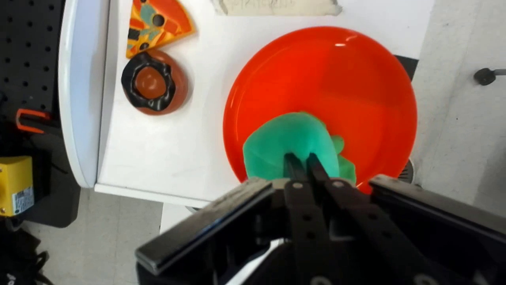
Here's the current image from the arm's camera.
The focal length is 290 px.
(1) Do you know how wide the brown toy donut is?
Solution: 5.5 centimeters
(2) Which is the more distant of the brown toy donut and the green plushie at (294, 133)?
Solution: The brown toy donut
